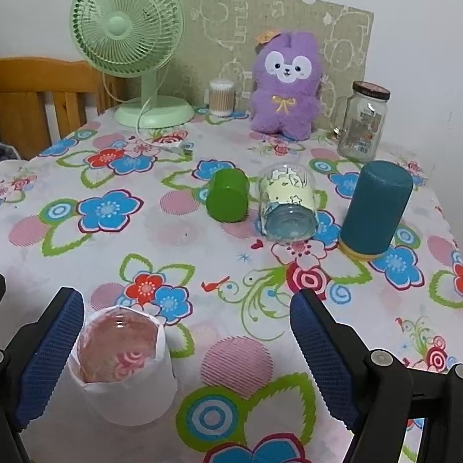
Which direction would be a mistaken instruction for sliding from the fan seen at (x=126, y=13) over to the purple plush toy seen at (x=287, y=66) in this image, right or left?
left
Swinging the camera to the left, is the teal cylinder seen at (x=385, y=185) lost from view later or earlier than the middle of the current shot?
earlier
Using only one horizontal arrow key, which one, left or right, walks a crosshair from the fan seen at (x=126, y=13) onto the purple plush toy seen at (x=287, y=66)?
right
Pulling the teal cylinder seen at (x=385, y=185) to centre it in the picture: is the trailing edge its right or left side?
right
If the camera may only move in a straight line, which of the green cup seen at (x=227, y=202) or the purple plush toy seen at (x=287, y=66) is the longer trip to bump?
the purple plush toy
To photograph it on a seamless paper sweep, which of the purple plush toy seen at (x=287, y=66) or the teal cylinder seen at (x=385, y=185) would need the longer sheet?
the purple plush toy
